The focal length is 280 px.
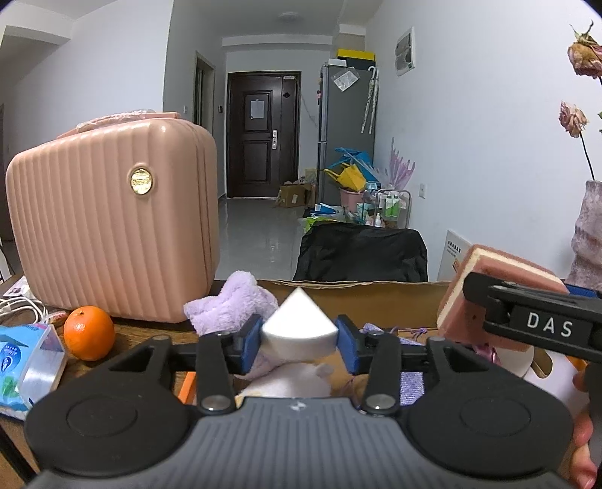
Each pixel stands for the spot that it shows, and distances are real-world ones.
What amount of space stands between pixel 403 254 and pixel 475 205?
43.9 cm

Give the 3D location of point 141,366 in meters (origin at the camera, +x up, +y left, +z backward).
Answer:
(-0.039, 0.054, -0.079)

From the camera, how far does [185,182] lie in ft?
0.829

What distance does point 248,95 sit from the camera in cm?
398.1

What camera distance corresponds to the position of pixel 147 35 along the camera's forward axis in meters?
1.724

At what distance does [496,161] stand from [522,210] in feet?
0.825

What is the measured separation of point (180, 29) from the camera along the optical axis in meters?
1.953

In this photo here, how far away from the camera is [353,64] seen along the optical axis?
7.868 feet

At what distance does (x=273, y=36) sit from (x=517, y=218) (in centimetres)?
421.7

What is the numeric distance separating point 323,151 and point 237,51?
8.781ft

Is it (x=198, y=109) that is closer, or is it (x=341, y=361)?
(x=341, y=361)

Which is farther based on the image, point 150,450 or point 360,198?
point 360,198

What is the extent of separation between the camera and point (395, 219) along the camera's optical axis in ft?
5.763

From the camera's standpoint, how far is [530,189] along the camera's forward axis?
27.90 inches

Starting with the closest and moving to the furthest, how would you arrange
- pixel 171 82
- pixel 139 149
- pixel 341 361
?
pixel 139 149
pixel 341 361
pixel 171 82

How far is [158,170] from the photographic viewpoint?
23.1 centimetres

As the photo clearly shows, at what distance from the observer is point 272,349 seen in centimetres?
13.4

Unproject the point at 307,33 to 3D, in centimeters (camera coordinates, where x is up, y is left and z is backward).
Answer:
(323.8, -11.0, -324.6)

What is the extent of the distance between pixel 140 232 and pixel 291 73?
457.5cm

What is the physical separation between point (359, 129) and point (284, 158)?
2012mm

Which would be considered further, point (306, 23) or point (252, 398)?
point (306, 23)

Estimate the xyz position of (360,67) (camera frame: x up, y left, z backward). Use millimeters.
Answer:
(1894, -622, -2403)

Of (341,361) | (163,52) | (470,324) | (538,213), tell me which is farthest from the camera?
(163,52)
